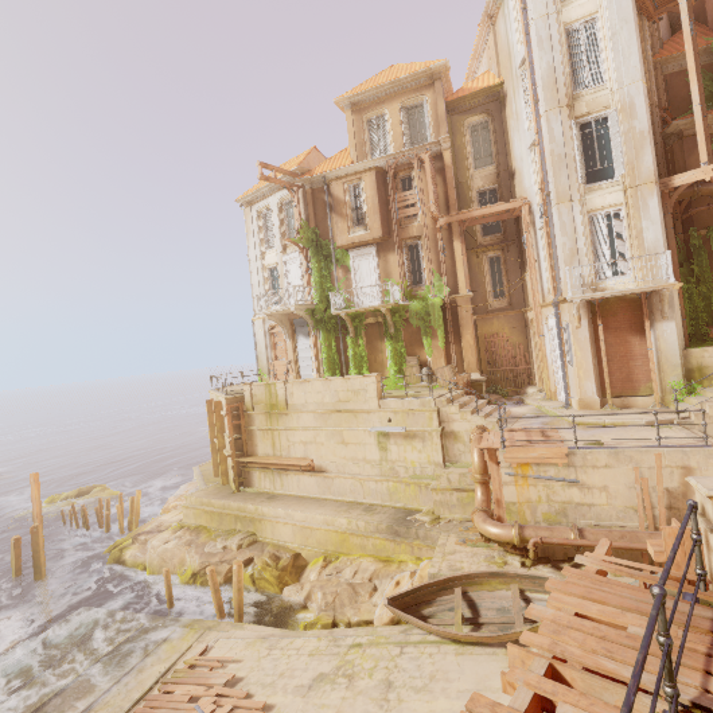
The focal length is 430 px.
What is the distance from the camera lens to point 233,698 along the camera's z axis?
11.7m

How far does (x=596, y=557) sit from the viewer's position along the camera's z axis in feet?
18.6

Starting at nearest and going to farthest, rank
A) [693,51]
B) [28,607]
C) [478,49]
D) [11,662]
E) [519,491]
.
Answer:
[519,491]
[11,662]
[693,51]
[28,607]
[478,49]

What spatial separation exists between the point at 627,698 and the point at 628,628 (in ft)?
7.48

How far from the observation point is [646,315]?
16874mm

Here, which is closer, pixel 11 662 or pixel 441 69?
pixel 11 662

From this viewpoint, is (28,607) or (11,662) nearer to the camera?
(11,662)

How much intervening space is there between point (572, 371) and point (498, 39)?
18170 mm

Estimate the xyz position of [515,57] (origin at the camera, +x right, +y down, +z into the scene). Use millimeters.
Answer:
(7610, -14456, 20758)

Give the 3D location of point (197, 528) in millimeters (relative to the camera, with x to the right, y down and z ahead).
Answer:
(-8234, 8748, 21911)

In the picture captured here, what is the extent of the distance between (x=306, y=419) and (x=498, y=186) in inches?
645

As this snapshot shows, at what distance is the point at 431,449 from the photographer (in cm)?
1815

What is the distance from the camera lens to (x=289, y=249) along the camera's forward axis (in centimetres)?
2708

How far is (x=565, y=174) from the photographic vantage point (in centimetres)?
1776

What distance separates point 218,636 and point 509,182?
24790 mm

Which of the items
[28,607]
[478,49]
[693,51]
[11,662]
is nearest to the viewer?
[11,662]

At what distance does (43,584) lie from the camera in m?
21.0

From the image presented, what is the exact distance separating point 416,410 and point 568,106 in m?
13.8

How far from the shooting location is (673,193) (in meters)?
17.9

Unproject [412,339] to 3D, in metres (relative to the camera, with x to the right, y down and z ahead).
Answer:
(3.04, -1.00, 24.29)

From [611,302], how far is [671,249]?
284 centimetres

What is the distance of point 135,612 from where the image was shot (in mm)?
19212

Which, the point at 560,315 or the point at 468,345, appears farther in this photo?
the point at 468,345
